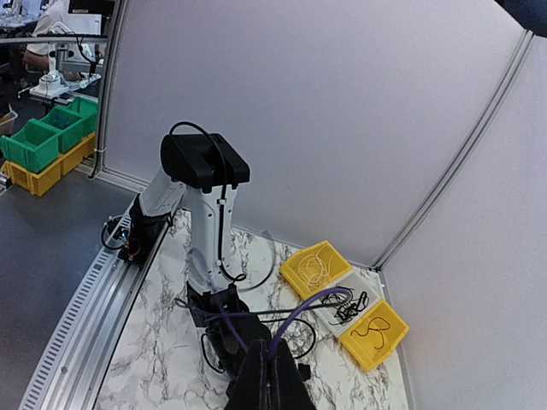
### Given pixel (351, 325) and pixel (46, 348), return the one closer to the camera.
Pixel (46, 348).

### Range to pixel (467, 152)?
0.747 m.

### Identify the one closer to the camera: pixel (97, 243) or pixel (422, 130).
Pixel (97, 243).

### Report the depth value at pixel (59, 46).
0.662 m.

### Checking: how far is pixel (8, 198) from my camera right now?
0.597 m.

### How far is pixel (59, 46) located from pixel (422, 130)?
1.121 m.

